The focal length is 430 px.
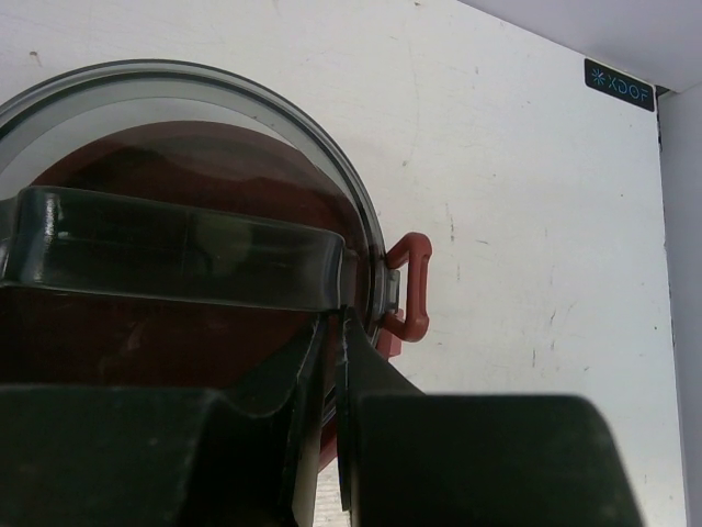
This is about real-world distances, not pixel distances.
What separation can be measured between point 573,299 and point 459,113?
0.204 m

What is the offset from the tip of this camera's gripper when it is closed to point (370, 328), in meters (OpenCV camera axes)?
(0.014, 0.006, 0.018)

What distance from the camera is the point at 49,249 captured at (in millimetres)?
96

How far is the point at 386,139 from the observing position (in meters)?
0.354

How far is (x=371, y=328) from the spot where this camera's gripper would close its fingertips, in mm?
24

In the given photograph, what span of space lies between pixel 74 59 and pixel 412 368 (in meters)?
0.317

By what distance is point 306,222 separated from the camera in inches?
6.40

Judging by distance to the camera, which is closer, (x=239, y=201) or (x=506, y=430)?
(x=506, y=430)

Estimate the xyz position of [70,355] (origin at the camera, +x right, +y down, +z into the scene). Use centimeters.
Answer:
(-8.5, 2.6, 12.9)

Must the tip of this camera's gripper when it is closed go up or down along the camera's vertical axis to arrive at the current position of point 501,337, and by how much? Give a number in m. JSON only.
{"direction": "down", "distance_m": 0.041}

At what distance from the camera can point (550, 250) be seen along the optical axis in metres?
0.403

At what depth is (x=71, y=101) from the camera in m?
0.133

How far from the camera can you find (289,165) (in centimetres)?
16.2

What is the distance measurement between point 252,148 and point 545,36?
0.427m

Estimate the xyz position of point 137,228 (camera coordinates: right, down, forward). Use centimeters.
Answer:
(-5.2, -1.0, 10.5)

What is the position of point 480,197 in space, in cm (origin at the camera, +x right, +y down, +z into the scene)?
(11.5, -6.5, 38.2)

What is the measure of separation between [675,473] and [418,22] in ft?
1.619

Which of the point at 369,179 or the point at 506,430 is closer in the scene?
the point at 506,430

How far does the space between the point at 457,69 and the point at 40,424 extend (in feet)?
1.408

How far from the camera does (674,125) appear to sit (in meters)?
0.516

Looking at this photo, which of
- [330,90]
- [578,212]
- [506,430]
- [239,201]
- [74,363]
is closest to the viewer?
[506,430]

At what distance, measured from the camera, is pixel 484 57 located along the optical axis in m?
0.408

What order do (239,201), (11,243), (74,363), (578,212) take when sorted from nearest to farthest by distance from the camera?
1. (11,243)
2. (74,363)
3. (239,201)
4. (578,212)

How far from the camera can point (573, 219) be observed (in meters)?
0.420

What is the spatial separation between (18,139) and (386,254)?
126mm

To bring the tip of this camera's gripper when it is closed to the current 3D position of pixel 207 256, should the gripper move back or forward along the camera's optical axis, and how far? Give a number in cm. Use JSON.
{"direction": "back", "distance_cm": 3.8}

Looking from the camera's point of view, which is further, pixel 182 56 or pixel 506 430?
pixel 182 56
